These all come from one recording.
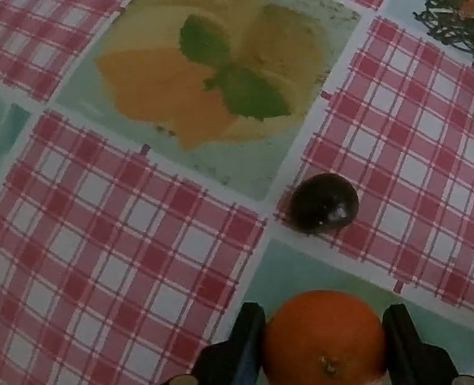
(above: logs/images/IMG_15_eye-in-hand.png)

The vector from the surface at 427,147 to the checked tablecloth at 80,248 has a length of 16.4 cm.
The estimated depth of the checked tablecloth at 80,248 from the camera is 15.3 cm.
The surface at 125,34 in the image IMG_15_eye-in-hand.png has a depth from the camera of 17.6 cm.
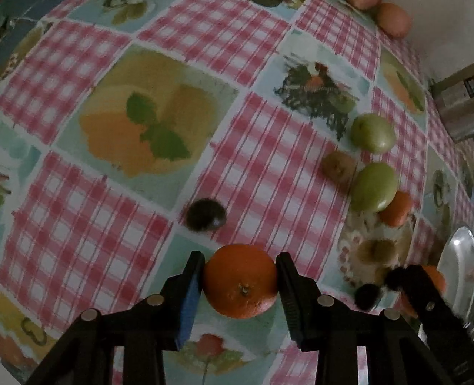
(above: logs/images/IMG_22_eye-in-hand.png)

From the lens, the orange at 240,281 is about 9.4 cm away.
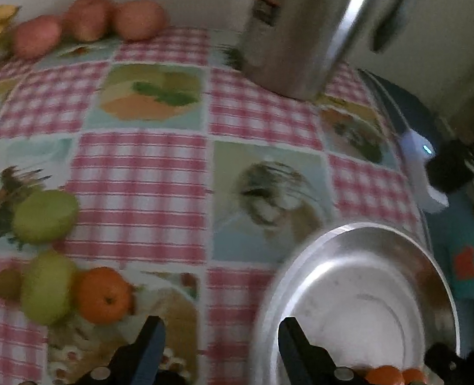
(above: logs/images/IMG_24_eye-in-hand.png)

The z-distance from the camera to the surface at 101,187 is 20.1 cm.
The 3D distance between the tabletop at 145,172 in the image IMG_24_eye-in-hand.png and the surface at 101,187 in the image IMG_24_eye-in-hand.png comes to 3.9 cm.
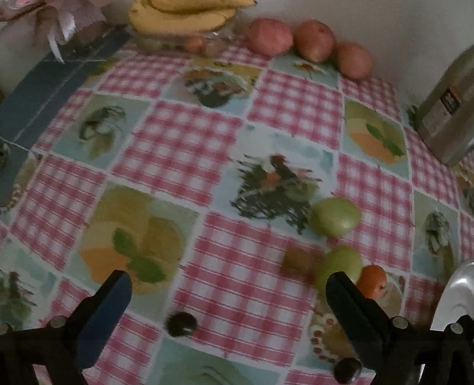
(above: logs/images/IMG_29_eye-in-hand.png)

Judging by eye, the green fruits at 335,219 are 20.1 cm from the camera.
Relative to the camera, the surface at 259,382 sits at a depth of 16.1 cm.
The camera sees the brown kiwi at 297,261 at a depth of 19.4 cm.
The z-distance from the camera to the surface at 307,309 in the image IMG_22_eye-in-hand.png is 7.0 cm.
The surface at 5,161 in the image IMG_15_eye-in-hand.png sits 16.3 cm from the camera.
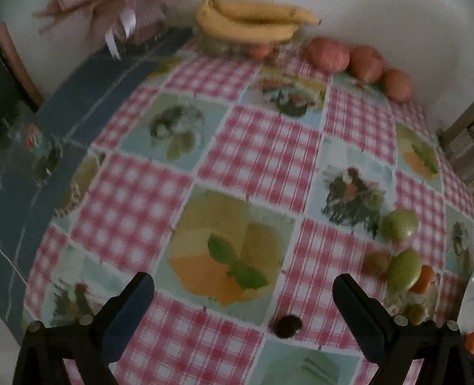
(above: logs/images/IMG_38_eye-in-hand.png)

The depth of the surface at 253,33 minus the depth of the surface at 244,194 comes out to 5.0 cm.
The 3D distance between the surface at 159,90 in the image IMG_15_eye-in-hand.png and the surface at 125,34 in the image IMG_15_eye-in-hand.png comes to 4.1 cm.
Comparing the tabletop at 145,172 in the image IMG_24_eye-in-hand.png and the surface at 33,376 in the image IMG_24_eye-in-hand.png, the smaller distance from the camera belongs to the surface at 33,376 in the image IMG_24_eye-in-hand.png.
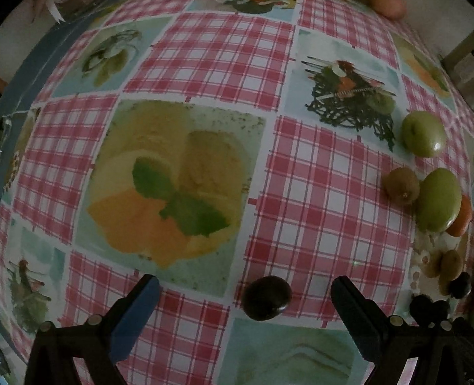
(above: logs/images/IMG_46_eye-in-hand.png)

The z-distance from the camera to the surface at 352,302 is 7.4 cm.
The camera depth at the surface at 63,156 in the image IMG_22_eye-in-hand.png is 13.8 cm.
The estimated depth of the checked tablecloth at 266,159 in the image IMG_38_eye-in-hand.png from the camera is 24.8 cm.
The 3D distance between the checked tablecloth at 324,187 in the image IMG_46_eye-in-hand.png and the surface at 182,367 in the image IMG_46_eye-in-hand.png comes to 15.0 cm.
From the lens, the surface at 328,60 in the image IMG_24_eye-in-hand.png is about 27.7 cm away.
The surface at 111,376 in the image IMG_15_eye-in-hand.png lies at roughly 14.0 cm from the camera.
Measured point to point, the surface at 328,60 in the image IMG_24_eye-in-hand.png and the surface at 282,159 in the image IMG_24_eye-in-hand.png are 14.3 cm apart.
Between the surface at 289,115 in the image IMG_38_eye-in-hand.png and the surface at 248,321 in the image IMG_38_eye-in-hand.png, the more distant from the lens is the surface at 289,115 in the image IMG_38_eye-in-hand.png.
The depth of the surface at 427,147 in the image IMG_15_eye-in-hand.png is 16.1 cm.
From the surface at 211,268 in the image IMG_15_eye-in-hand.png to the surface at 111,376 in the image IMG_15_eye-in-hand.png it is 6.4 cm.
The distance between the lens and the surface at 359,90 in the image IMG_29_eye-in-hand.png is 33.9 cm.
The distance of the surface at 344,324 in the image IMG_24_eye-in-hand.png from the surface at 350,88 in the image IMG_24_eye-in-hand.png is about 34.4 cm.
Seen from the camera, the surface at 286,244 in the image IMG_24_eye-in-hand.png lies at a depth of 21.4 cm.
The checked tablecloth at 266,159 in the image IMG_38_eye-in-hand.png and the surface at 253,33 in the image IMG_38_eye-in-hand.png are 22.4 cm apart.
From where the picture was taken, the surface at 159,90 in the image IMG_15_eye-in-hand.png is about 16.9 cm away.
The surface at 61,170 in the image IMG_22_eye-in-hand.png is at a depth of 13.6 cm.
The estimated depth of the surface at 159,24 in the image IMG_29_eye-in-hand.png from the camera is 28.9 cm.
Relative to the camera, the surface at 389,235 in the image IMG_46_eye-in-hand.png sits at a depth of 11.4 cm.
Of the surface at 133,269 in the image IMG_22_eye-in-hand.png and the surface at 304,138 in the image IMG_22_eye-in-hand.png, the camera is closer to the surface at 133,269 in the image IMG_22_eye-in-hand.png.
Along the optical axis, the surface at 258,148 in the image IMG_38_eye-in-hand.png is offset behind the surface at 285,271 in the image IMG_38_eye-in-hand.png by 5.7 cm.
